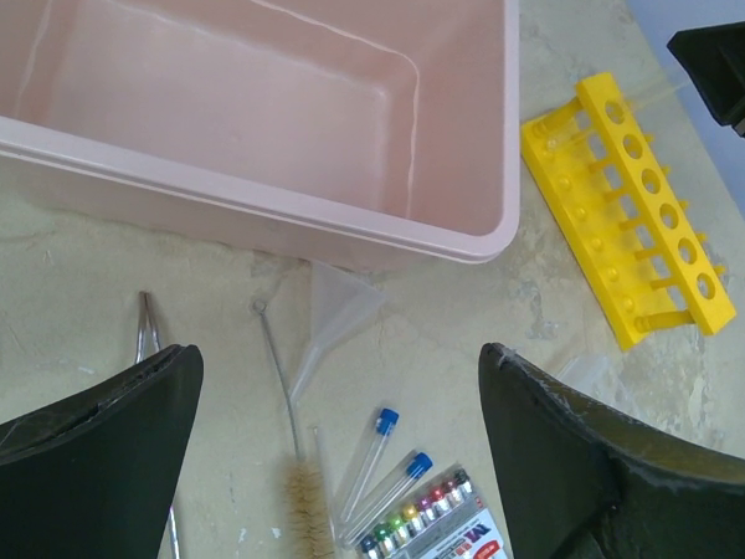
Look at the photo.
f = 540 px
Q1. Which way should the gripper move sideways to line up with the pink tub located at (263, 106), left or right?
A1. left

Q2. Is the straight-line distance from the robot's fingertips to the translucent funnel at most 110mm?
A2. no

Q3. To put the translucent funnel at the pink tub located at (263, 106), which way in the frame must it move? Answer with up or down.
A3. up

